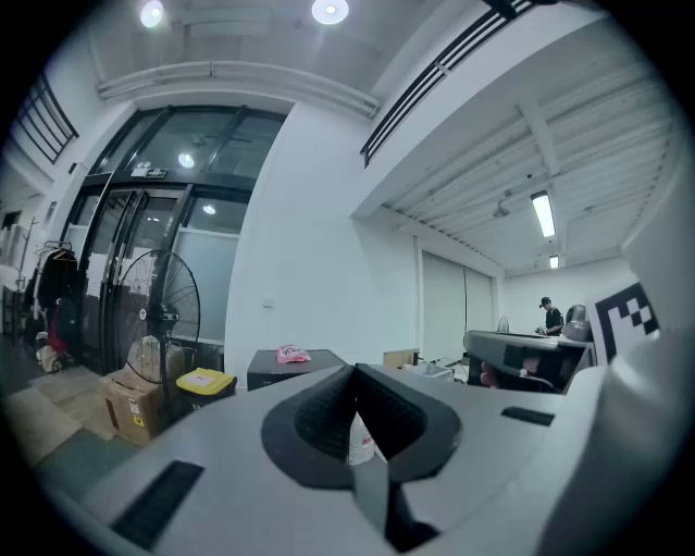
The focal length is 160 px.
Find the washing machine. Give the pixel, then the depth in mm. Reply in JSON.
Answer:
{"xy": [294, 369], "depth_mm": 844}

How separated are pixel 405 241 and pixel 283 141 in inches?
87.42

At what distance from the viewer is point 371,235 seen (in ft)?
6.744

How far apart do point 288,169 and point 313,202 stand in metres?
0.573

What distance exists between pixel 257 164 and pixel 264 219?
3.913ft

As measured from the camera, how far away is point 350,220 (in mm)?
1966

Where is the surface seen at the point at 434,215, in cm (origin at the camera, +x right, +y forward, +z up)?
(126.4, 214.4, 91.0)

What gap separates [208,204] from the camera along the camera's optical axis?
166.4 cm

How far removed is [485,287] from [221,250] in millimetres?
5459

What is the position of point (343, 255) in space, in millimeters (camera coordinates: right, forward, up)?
(-50, 1847, 260)

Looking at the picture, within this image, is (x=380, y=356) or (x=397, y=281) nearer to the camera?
(x=380, y=356)

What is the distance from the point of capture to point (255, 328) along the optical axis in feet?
4.528

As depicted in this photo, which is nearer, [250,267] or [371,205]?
[250,267]

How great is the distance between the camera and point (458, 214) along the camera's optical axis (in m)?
1.999

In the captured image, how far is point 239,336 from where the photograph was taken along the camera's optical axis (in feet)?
4.303

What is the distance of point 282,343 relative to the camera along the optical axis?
1.448 metres

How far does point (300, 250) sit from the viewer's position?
1668 millimetres

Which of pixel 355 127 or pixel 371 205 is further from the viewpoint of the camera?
pixel 355 127
